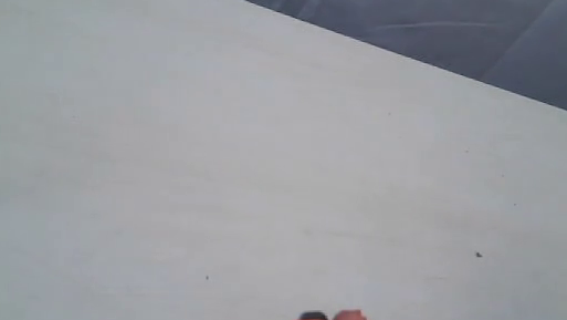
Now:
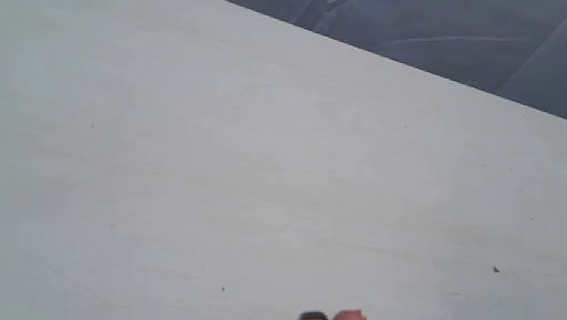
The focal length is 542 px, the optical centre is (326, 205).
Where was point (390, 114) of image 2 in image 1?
[376, 102]
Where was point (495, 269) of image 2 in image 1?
[478, 254]
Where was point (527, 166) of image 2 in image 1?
[511, 152]
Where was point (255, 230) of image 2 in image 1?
[243, 220]
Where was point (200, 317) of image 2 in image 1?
[189, 307]
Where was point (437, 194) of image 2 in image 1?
[422, 181]
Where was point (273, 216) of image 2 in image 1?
[260, 206]
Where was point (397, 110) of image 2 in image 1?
[382, 98]
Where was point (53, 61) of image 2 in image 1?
[36, 53]
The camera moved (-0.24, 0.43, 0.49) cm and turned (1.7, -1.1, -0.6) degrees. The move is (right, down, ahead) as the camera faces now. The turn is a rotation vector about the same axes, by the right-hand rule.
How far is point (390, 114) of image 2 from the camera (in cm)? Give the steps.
In image 1: (376, 102)
Lens distortion: small
With the camera's turn undone = (376, 102) rotated by (-1.7, 1.1, 0.6) degrees = (387, 119)
Parallax in y = 119 - 114 = 5 px, too small to triangulate
Depth ≈ 48.9 cm
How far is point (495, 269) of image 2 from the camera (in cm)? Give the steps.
In image 1: (478, 254)
Lens distortion: small
With the camera's turn undone = (478, 254) rotated by (-1.7, 1.1, 0.6) degrees = (489, 272)
Parallax in x = 489 - 495 = -6 px, too small to triangulate
Depth ≈ 44.9 cm
